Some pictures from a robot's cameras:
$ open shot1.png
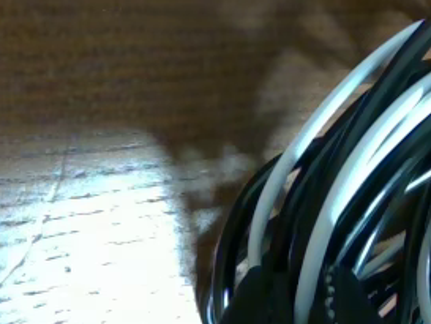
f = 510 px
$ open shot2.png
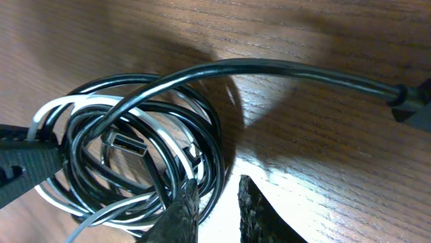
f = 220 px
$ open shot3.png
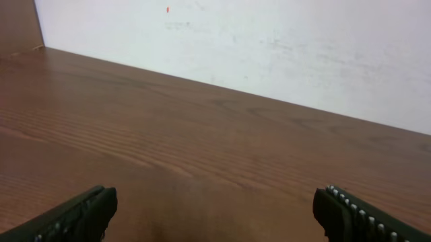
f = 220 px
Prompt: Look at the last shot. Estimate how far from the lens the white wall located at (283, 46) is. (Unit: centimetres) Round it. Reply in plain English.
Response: Roughly 53 centimeters from the viewpoint.

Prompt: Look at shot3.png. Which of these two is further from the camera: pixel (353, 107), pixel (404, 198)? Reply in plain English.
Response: I'd go with pixel (353, 107).

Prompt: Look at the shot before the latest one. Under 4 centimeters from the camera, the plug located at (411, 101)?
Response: nope

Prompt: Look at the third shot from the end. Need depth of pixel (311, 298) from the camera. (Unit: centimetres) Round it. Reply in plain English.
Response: The camera is 9 centimeters from pixel (311, 298).

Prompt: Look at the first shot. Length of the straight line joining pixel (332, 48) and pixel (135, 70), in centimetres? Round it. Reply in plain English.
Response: I'd say 5 centimeters.

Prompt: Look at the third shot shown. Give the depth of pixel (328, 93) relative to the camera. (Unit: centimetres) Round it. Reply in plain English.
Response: Around 58 centimeters.

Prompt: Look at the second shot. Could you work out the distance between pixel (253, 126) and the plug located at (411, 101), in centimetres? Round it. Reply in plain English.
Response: Straight line: 6 centimeters.

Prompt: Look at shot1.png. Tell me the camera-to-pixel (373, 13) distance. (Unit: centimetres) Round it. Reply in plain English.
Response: It's about 12 centimeters away.

